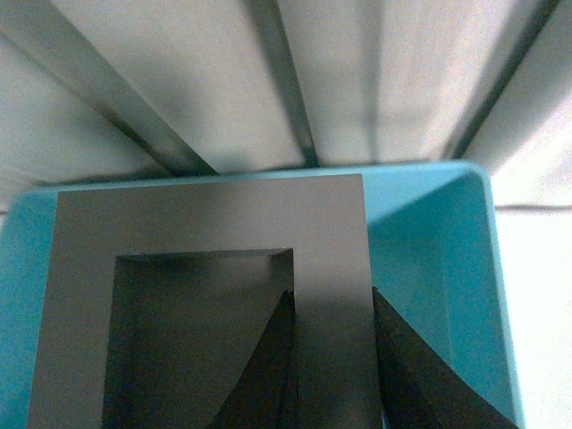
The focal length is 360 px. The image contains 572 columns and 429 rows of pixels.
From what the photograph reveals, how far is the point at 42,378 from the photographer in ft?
0.296

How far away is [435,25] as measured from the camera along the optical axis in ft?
0.326

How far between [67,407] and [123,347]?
1.8 cm

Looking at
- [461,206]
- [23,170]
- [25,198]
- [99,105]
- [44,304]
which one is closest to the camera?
[44,304]

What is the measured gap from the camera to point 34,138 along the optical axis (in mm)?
191

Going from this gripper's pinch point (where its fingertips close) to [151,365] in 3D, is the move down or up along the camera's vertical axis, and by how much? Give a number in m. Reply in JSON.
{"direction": "down", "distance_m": 0.020}

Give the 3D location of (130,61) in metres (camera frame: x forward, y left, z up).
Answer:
(0.126, 0.056, 0.056)

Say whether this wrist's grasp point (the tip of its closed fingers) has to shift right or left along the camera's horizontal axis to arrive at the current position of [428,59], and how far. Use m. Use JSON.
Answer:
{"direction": "right", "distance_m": 0.038}

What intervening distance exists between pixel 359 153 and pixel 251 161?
0.209 feet

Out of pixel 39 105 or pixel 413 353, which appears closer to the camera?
pixel 413 353

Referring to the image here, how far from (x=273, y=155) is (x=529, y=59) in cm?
12.6

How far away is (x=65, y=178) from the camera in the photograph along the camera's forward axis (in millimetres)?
239

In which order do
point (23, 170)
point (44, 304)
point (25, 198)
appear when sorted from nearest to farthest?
point (44, 304) < point (23, 170) < point (25, 198)

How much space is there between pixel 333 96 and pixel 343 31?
0.036m

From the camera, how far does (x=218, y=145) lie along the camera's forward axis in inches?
7.46

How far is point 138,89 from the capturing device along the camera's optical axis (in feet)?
0.463

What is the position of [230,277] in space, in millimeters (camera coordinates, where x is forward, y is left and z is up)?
(107, 17, -18)

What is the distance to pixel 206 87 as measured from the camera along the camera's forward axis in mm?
148

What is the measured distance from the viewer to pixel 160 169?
0.239 metres

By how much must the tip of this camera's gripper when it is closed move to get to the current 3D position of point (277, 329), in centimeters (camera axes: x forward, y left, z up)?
(-1.9, 1.0, -0.3)

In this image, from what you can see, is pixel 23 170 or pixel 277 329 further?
pixel 23 170

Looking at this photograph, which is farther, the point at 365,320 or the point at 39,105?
the point at 39,105

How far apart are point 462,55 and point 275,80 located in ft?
0.238

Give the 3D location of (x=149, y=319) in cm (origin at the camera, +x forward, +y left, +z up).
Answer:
(10.6, 4.1, -3.0)

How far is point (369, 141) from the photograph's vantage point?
6.82 inches

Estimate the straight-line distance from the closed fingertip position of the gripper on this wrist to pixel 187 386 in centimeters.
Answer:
4.4

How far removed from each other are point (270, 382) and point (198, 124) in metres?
0.134
